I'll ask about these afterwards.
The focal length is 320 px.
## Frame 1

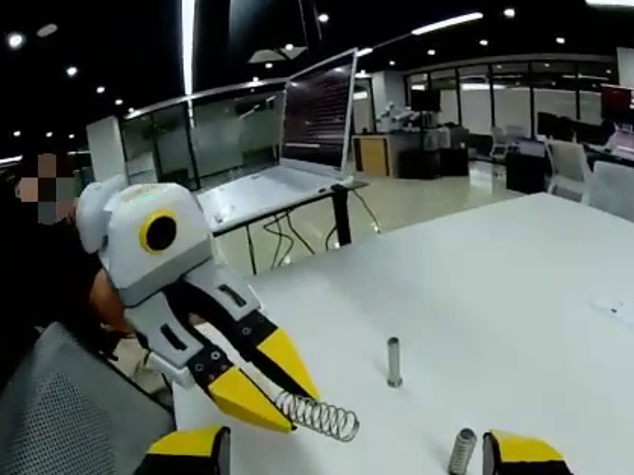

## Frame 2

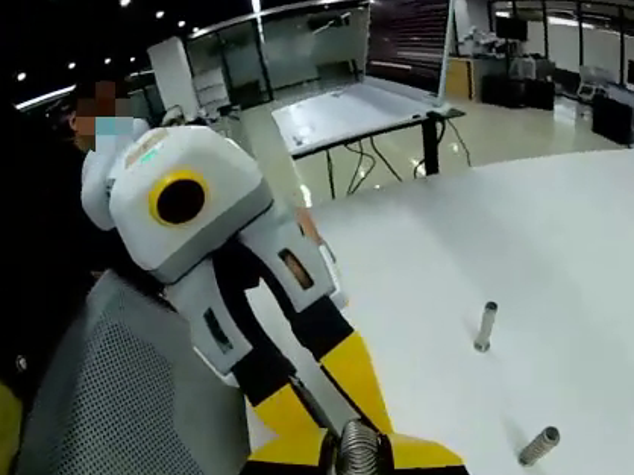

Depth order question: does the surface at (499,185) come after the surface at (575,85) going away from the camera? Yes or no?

no

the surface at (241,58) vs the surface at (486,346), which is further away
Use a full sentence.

For the surface at (241,58) versus the surface at (486,346), the deeper object is the surface at (241,58).

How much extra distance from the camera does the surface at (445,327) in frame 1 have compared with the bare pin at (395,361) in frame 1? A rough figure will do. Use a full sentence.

How much farther the surface at (445,327) in frame 1 is than the bare pin at (395,361) in frame 1 from the camera: 87 mm.

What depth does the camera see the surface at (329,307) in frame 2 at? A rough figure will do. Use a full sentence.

The depth at the surface at (329,307) in frame 2 is 141 mm.

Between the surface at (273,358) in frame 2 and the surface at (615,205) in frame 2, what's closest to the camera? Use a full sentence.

Between the surface at (273,358) in frame 2 and the surface at (615,205) in frame 2, the one that comes first in depth is the surface at (273,358) in frame 2.

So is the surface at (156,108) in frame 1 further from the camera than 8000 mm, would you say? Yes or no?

no

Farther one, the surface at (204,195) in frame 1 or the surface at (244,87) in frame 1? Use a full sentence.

Comparing how far the surface at (204,195) in frame 1 and the surface at (244,87) in frame 1 are from the camera, the farther is the surface at (244,87) in frame 1.

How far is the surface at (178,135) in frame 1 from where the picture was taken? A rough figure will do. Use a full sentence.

The camera sees the surface at (178,135) in frame 1 at a depth of 5830 mm.

